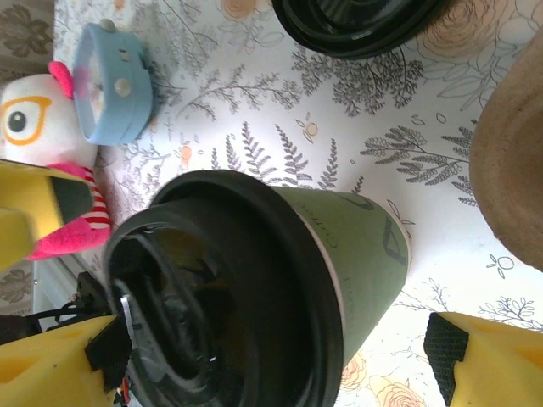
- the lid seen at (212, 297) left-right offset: left: 1.7 cm
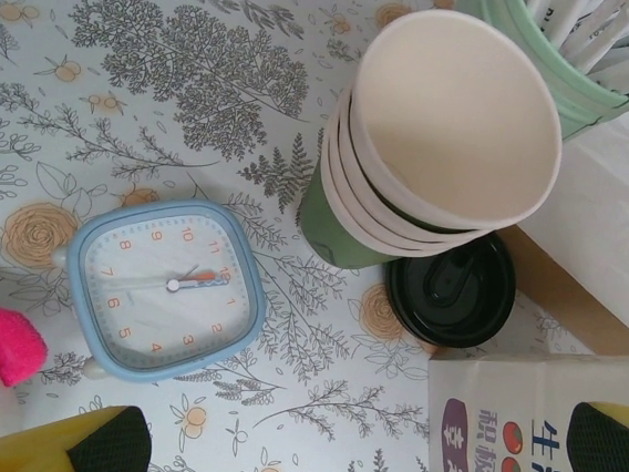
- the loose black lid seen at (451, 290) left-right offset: right: 6.9 cm
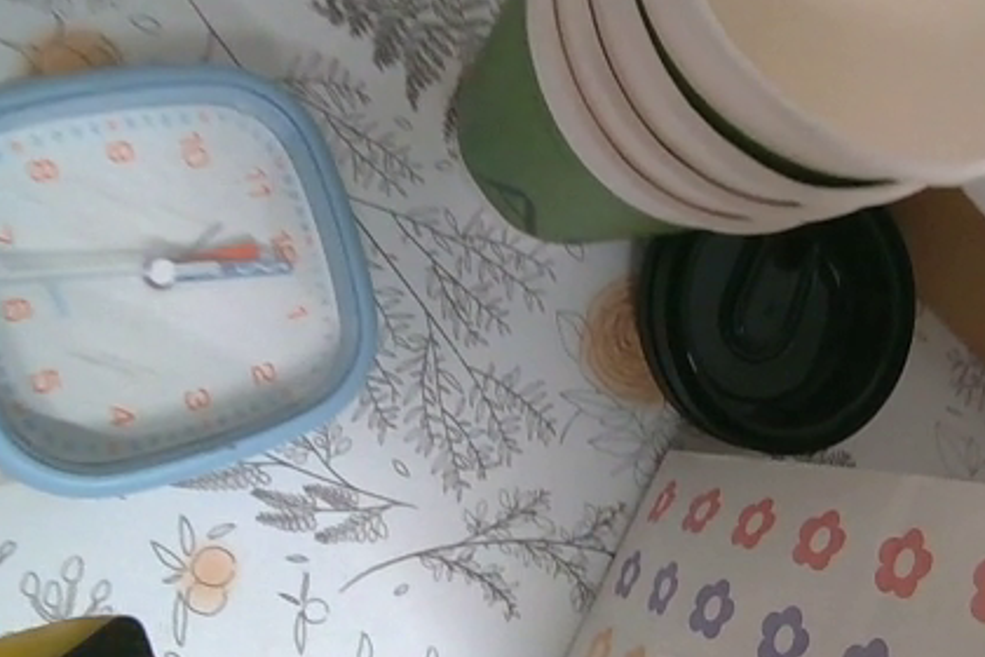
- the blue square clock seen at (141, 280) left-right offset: left: 10.2 cm
